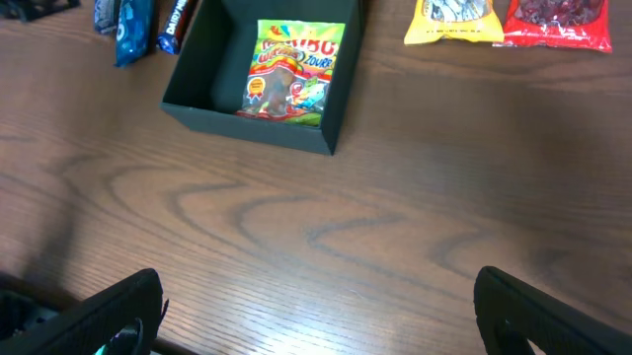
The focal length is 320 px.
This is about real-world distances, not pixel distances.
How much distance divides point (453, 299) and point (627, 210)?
0.631 ft

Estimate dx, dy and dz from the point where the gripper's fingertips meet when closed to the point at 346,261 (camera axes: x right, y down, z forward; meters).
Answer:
(0.037, 0.061, 0.261)

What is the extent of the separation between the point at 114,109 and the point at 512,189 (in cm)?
54.8

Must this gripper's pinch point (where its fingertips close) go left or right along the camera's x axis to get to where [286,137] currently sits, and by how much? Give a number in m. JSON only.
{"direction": "left", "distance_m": 0.030}

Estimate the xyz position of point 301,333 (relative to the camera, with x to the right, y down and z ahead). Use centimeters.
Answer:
(-1.2, 17.1, 34.4)

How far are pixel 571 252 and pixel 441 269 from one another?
0.410 ft

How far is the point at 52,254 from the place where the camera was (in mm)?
434

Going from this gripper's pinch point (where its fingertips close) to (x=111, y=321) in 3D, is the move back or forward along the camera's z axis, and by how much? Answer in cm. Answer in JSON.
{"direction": "back", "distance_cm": 2.0}

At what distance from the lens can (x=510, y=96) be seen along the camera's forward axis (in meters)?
0.371

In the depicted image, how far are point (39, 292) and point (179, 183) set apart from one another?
0.236m

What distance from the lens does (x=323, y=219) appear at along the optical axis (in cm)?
37.4

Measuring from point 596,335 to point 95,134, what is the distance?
572 millimetres

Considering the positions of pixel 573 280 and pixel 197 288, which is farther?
pixel 197 288

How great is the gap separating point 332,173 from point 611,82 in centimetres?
32.6

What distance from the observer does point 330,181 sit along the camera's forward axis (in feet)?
1.263

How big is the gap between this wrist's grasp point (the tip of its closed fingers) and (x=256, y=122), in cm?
27.0

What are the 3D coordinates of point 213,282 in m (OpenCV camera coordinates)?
(-0.118, 0.127, 0.379)

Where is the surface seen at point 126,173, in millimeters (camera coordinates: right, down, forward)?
(-261, -4, 447)

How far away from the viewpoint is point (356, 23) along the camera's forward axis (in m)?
0.388

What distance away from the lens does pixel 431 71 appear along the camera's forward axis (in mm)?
399

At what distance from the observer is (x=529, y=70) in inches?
14.74

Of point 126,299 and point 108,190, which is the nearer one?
point 126,299

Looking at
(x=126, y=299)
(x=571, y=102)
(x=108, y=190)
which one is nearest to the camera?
(x=126, y=299)

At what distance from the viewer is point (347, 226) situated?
1.203ft

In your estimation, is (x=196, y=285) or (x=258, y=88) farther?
(x=258, y=88)

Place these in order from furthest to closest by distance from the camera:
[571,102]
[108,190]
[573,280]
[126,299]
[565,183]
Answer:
1. [108,190]
2. [571,102]
3. [565,183]
4. [573,280]
5. [126,299]

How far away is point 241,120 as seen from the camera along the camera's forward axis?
0.346 metres
